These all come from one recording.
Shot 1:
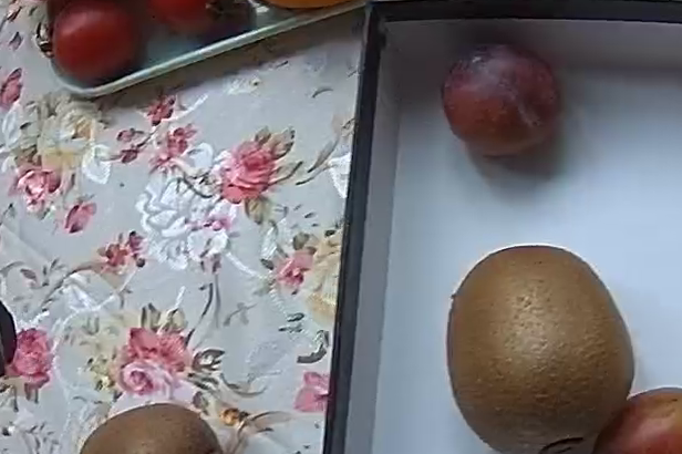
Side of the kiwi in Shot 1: right.
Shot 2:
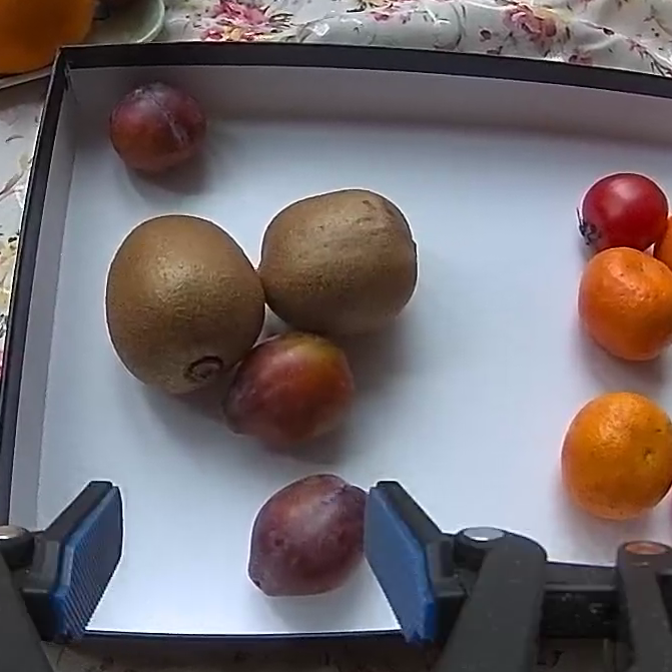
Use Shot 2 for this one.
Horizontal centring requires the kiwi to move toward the right.
